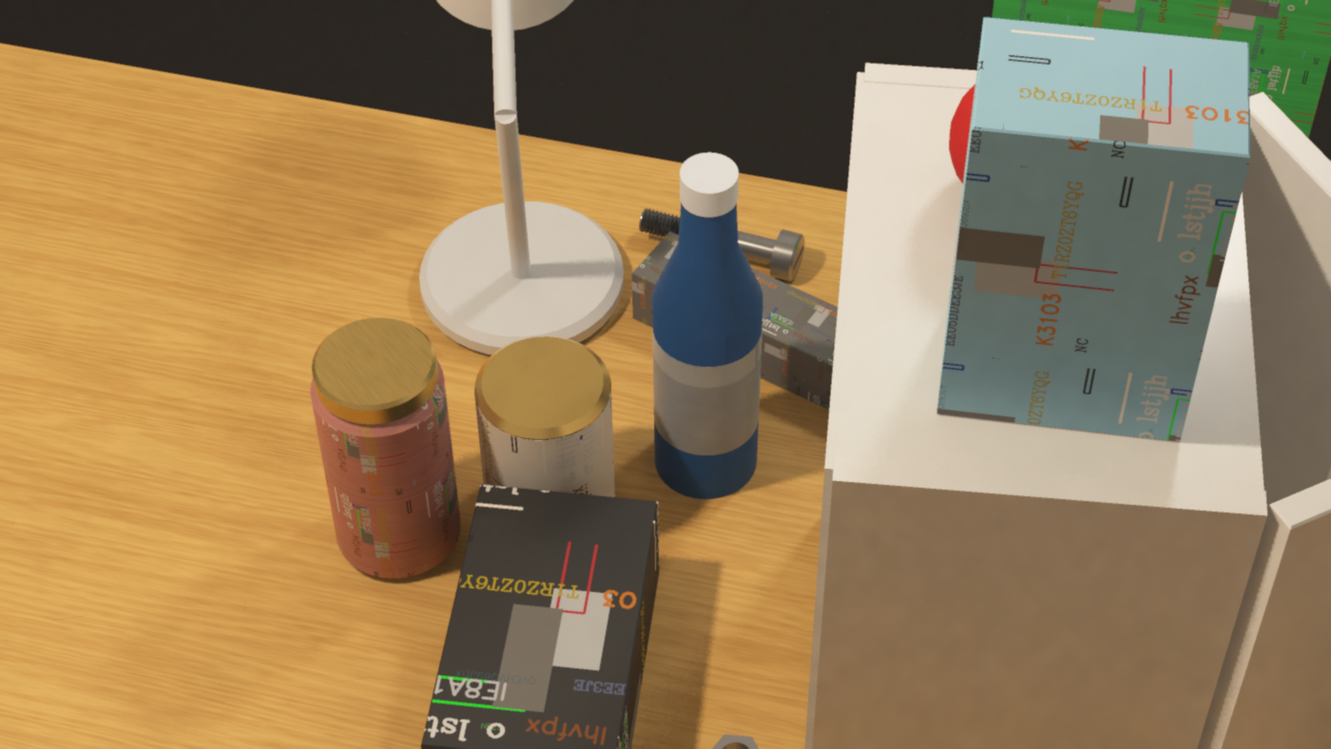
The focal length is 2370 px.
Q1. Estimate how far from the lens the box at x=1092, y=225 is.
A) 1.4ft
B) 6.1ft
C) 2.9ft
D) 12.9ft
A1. C)

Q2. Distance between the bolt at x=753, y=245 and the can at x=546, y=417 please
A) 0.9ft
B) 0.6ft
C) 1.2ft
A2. A)

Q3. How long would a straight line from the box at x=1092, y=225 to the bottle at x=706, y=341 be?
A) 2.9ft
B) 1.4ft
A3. B)

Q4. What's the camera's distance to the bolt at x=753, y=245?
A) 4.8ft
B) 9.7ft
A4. A)

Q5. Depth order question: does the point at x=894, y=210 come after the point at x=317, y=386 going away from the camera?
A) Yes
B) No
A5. B)

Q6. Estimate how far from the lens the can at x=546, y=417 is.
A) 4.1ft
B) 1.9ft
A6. A)

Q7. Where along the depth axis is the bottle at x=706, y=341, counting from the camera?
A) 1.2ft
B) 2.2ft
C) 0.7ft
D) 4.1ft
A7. D)

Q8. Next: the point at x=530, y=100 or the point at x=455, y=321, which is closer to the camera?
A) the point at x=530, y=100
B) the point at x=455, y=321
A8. B)

